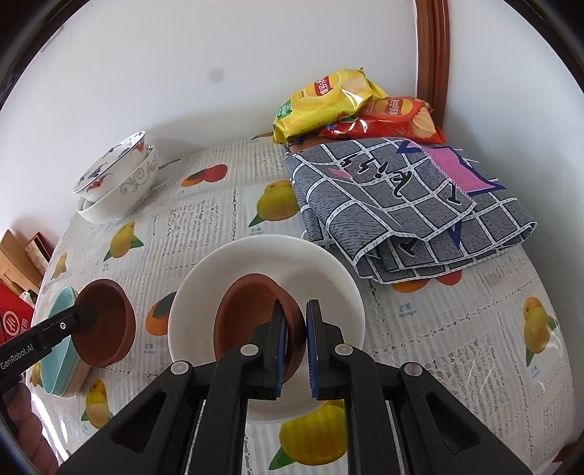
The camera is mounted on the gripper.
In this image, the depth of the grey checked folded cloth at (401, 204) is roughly 20.2cm.
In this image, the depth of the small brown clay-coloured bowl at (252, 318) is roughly 12.0cm.
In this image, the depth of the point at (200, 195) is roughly 30.2cm.
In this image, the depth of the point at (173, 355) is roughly 11.1cm.
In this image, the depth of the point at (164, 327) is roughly 18.6cm.
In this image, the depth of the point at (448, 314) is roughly 15.9cm.
